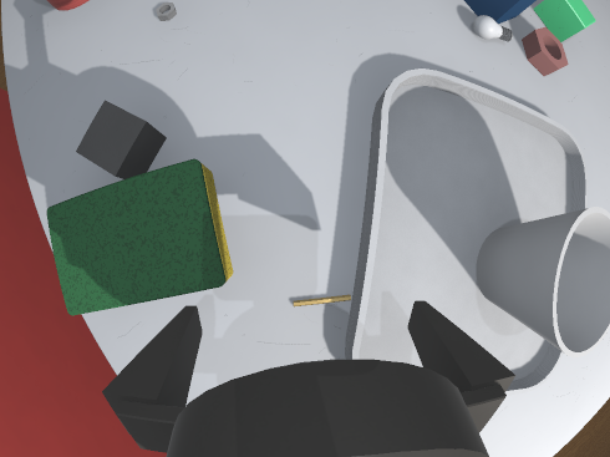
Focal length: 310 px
The nut seen at [164, 9] — depth (centimetres)? Format: JSON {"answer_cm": 17.0}
How much distance separates the camera from the cup seen at [533, 274] (centimetres)? Format: JSON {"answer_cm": 12.5}
The spot at [359, 158] is how far from the camera (centimetres)? Format: JSON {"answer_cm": 18.4}
Checking: how far is the bulb seen at [491, 29] from my camera right now (centimetres)? Format: JSON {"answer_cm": 17.7}
If I'm looking through this camera, how far away is the tray seen at [448, 211] (centimetres)? Format: JSON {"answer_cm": 18.7}
Need the closer of the cube seen at [121, 142] and the spot at [310, 71] to the camera. Format: JSON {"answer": "cube seen at [121, 142]"}
The spot at [0, 248] or the sponge seen at [140, 239], farther from camera? Format: JSON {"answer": "spot at [0, 248]"}
